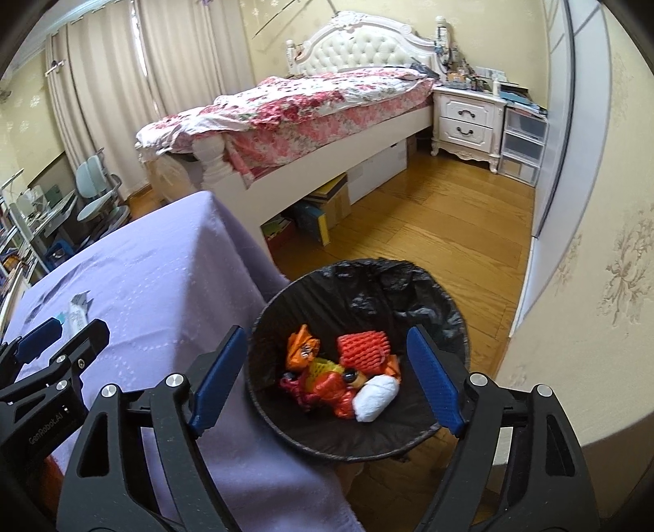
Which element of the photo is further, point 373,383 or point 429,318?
point 429,318

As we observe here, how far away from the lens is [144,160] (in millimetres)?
1474

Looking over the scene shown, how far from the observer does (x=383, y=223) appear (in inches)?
46.49

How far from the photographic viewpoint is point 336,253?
1.07 metres

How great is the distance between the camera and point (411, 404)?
26.1 centimetres

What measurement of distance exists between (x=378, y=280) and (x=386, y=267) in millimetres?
25

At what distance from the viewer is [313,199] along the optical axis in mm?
1059

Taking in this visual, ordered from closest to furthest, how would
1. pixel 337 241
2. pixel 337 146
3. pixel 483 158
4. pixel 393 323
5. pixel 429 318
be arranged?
1. pixel 429 318
2. pixel 393 323
3. pixel 337 146
4. pixel 337 241
5. pixel 483 158

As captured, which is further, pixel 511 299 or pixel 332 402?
pixel 511 299

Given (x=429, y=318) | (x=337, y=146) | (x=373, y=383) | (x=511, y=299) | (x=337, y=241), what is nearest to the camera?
(x=373, y=383)

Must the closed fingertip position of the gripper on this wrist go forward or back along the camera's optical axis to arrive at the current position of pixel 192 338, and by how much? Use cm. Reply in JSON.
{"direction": "forward", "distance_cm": 4.9}

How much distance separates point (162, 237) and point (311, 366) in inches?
10.32

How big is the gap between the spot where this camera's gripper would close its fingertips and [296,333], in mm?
243

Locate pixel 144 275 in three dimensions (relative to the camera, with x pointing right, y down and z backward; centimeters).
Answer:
(-19.6, 1.2, -21.8)

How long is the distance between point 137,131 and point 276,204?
2.44m

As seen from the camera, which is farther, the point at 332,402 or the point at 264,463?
the point at 332,402

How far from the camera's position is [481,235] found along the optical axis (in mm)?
1033

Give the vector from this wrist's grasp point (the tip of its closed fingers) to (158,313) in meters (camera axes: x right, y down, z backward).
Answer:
(-0.146, 0.005, -0.048)

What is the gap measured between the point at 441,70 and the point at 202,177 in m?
1.95

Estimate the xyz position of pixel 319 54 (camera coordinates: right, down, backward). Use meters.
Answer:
(-0.090, -2.236, -2.008)

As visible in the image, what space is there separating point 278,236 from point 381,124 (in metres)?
0.78

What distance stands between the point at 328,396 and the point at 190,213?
0.968 ft

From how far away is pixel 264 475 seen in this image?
0.16 m

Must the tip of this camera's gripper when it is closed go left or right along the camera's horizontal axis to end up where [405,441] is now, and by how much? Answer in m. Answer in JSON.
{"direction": "right", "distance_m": 0.073}

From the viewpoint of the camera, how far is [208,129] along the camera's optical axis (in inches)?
20.70

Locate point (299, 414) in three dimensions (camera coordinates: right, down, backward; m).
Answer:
(-0.035, 0.186, -0.272)

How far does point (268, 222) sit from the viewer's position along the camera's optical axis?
3.574 feet
